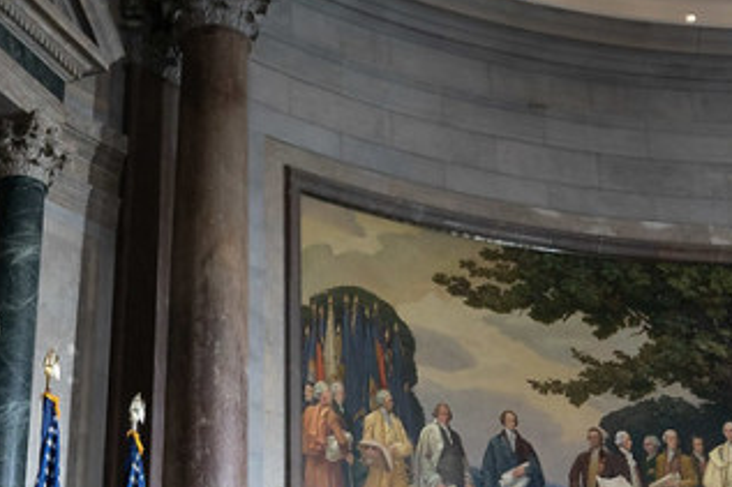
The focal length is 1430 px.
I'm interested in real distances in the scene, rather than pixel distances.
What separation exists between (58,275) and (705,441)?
20.3 ft

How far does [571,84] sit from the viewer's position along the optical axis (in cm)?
1498

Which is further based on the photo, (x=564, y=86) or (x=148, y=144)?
(x=564, y=86)

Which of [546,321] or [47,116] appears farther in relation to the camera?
[546,321]

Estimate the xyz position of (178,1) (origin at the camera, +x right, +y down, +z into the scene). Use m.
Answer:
(-1.50, -1.94, 11.77)

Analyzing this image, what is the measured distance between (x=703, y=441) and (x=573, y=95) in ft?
12.9

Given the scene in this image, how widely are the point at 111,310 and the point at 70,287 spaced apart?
371 millimetres

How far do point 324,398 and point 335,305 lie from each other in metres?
0.92

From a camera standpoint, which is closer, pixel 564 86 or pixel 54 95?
pixel 54 95

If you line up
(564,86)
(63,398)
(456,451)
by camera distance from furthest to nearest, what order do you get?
(564,86) → (456,451) → (63,398)

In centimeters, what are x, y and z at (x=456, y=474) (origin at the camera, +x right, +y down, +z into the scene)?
(79, 201, 1235)

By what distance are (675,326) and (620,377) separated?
84 cm

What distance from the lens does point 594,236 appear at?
14.0 meters

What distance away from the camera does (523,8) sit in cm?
1471

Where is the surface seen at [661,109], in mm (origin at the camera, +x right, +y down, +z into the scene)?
(3110, -1405, 15072)

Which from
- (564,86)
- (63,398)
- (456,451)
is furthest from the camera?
(564,86)

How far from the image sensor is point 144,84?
1191cm

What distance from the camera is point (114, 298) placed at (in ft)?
36.2

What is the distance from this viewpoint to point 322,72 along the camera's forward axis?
13591mm

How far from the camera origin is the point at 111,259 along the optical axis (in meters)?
11.2

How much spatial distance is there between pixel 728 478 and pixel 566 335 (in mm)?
2008

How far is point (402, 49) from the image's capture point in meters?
14.3

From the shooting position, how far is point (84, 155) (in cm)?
1132
